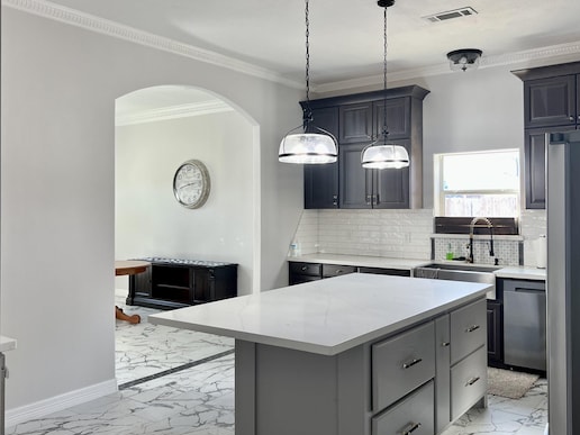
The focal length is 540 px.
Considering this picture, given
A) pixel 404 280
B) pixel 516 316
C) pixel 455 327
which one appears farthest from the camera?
pixel 516 316

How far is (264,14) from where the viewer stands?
4.00m

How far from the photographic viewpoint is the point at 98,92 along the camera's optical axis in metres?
4.18

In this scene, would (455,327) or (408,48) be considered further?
(408,48)

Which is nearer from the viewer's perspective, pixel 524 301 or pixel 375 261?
pixel 524 301

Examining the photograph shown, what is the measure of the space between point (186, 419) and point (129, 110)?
215 inches

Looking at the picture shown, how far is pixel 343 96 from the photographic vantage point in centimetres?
588

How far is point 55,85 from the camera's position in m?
3.92

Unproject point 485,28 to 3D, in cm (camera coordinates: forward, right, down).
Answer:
(428, 157, -152)

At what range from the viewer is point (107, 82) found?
4249 mm

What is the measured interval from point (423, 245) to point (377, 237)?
56 centimetres

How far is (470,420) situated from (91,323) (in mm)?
2814

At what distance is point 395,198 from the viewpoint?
18.3 ft

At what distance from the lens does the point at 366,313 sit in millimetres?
2715

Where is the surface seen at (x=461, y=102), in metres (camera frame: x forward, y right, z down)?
(5.38, 1.73, -1.16)

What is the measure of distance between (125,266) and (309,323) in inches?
184

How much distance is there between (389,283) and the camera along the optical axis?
367 centimetres

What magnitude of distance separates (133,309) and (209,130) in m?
2.71

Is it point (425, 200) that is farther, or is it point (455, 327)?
point (425, 200)

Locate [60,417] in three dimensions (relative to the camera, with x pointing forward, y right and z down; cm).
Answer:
(383, -156, 136)

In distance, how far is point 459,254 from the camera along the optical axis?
17.8ft

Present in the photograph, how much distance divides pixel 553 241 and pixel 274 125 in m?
4.75

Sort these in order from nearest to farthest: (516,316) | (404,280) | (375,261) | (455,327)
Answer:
(455,327) < (404,280) < (516,316) < (375,261)
